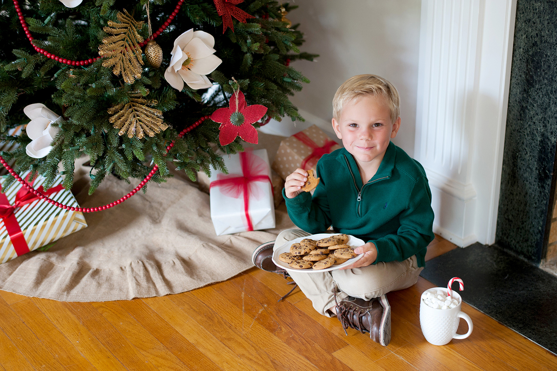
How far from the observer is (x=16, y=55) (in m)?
1.38

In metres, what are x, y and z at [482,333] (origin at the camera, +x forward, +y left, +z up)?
(1.26, -0.55, -0.40)

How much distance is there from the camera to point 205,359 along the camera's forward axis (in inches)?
48.2

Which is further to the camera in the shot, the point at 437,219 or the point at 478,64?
the point at 437,219

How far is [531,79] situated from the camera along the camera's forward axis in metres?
1.35

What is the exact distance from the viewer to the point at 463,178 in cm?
157

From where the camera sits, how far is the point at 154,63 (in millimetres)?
1354

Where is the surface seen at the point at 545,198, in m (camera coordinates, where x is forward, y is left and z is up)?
(1.42, -0.82, -0.04)

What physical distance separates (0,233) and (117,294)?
1.61ft

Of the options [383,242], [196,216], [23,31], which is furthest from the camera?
[196,216]

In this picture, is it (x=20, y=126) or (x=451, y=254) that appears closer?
(x=451, y=254)

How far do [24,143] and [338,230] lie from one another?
1.12 meters

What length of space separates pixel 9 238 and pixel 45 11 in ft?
2.50

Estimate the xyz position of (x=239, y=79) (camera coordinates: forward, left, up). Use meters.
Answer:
(1.58, 0.13, 0.36)

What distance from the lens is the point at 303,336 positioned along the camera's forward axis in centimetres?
129

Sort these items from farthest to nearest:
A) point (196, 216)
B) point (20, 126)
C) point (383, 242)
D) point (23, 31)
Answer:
point (20, 126), point (196, 216), point (23, 31), point (383, 242)

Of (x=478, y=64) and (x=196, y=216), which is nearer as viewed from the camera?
(x=478, y=64)

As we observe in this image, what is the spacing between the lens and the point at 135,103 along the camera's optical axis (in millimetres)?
1358

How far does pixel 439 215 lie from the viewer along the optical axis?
1698 millimetres

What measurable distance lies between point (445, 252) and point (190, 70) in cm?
104

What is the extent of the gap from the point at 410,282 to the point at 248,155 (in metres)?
0.82

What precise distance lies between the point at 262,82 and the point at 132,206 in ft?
2.62

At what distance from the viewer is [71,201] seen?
1741 mm
